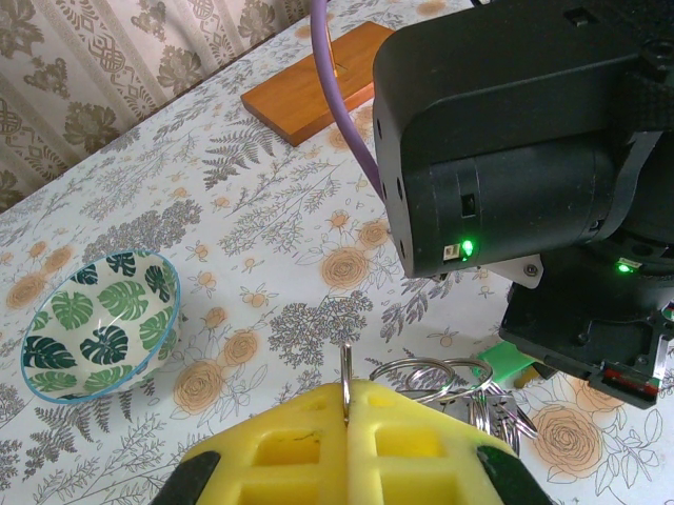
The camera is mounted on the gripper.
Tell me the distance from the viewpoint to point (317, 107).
The depth of point (317, 107) is 46.3 cm.

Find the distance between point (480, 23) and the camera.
Point (480, 23) sits 9.9 cm from the camera.

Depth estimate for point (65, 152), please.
The distance between the lens and point (65, 152) is 52.5 cm.

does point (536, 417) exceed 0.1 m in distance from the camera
yes

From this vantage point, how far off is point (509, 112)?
Relative to the camera, point (509, 112) sits at a depth of 9.0 cm.

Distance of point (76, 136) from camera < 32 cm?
no

